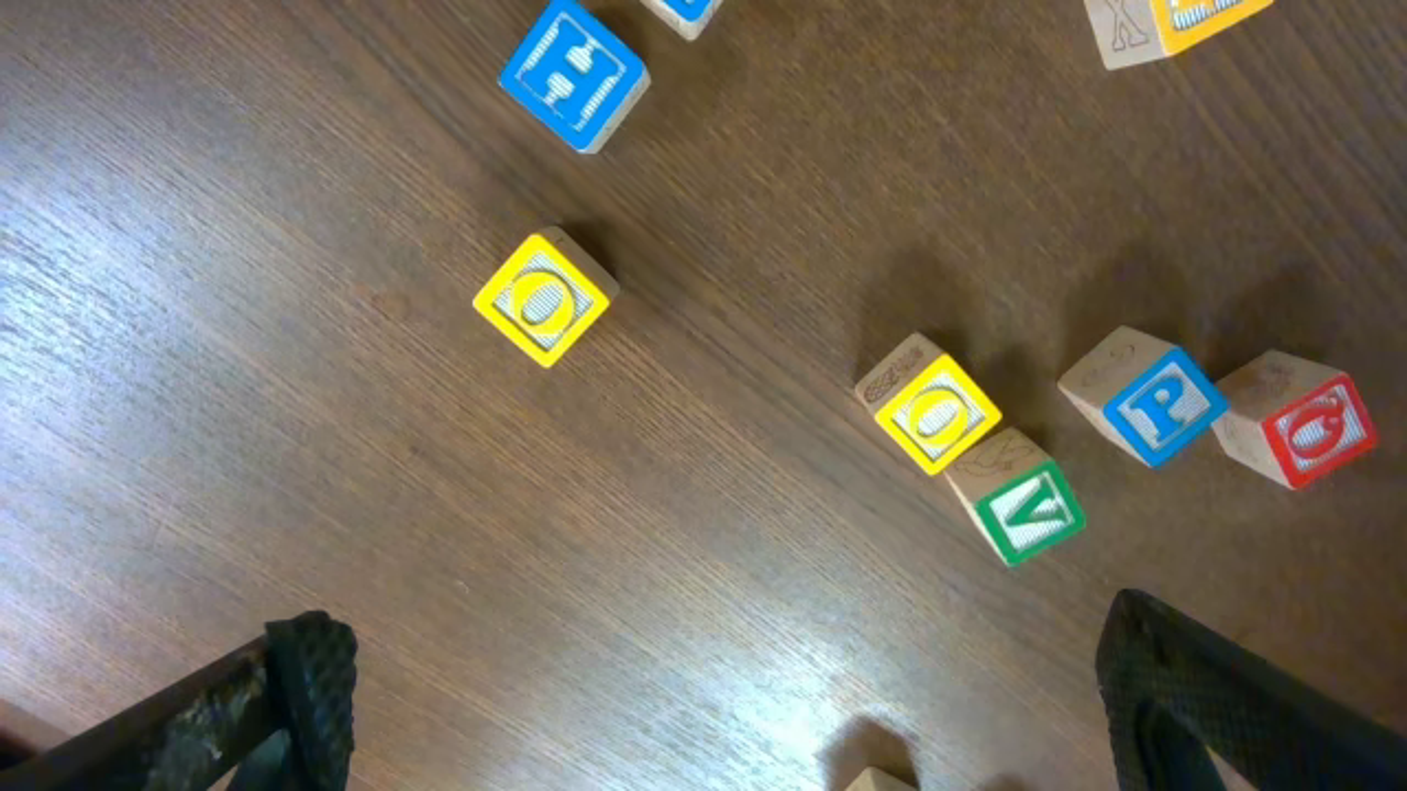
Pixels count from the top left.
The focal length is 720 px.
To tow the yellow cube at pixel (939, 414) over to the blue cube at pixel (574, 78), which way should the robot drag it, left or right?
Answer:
left
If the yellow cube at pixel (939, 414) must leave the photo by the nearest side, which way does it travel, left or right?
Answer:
right
